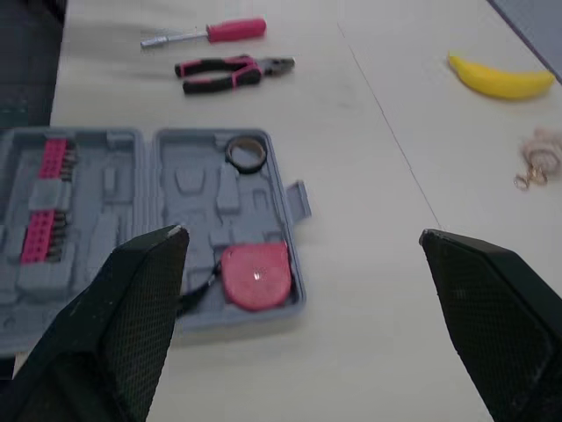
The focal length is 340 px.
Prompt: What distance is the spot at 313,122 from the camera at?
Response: 414 mm

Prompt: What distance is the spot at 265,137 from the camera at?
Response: 363 mm

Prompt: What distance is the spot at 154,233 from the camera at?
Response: 89 mm

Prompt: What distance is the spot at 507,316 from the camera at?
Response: 66 mm

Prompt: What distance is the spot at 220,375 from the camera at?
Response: 251 mm

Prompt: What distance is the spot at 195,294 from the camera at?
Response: 273 mm

